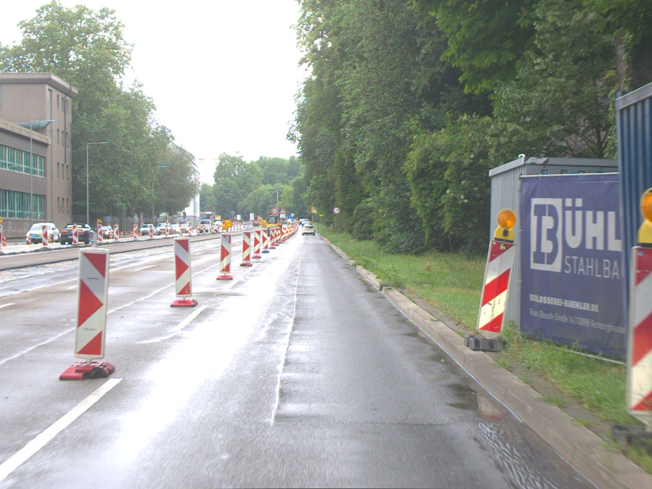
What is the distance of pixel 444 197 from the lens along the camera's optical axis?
147 feet

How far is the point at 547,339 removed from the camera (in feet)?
49.2

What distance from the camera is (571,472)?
29.5 feet

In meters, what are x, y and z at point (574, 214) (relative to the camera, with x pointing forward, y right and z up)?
(14.41, 2.57, 0.31)

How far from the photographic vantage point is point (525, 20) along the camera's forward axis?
90.9 feet

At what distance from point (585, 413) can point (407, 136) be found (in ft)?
143

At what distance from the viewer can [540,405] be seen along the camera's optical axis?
35.4ft

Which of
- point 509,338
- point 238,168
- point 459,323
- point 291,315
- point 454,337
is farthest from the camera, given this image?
point 238,168

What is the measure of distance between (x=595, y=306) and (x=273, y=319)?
827cm

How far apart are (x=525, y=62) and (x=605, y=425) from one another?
66.2 feet

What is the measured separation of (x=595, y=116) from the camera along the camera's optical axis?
22.3 metres

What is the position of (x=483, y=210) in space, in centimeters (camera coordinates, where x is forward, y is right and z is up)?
(4388, 495, 108)

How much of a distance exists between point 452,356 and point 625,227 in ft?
9.75

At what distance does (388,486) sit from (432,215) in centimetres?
4339

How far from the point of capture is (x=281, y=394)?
487 inches

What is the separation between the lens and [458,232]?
51.3m

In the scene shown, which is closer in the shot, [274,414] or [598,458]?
[598,458]

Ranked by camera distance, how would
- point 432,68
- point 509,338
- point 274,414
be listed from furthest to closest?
point 432,68, point 509,338, point 274,414

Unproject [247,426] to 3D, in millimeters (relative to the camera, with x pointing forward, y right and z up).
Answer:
(10467, -589, -1356)

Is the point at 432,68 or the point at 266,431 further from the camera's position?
the point at 432,68

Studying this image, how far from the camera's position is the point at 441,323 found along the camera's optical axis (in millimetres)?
19227

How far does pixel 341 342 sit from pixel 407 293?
9423 millimetres

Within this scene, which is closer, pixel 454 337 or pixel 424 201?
pixel 454 337
